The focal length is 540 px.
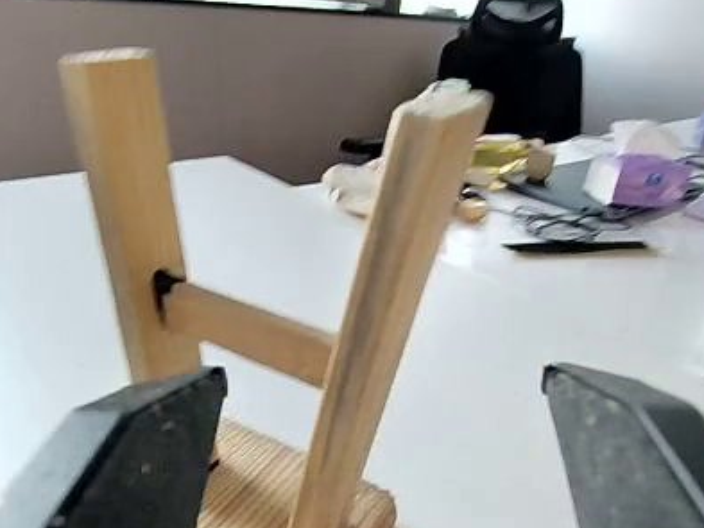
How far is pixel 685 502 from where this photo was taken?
0.053m

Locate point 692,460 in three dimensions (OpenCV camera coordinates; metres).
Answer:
(0.039, 0.022, 0.057)

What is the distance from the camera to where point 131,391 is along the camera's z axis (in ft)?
0.277

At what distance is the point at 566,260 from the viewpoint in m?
0.661

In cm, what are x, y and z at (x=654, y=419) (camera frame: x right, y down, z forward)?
(3.8, 1.9, 6.4)

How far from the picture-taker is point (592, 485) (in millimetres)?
75

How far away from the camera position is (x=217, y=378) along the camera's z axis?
0.337 feet

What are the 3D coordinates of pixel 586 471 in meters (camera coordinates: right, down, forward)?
(0.036, 0.032, 0.077)

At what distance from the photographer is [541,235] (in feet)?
2.371

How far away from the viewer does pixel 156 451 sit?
2.99 inches

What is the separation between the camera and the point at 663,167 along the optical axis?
2.639ft

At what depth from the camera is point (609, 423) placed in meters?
0.071
